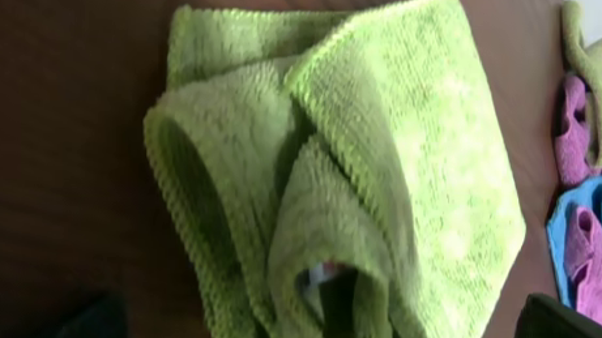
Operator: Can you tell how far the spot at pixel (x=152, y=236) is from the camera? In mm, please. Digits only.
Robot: 111
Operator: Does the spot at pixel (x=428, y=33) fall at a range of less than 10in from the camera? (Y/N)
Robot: Y.
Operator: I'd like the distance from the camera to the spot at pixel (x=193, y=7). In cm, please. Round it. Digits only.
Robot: 12
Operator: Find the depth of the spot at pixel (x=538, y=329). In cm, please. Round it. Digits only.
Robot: 9
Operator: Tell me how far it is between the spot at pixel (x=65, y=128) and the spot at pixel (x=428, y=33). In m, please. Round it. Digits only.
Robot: 0.13
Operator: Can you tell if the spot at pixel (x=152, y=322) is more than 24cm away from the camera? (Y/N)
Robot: N.
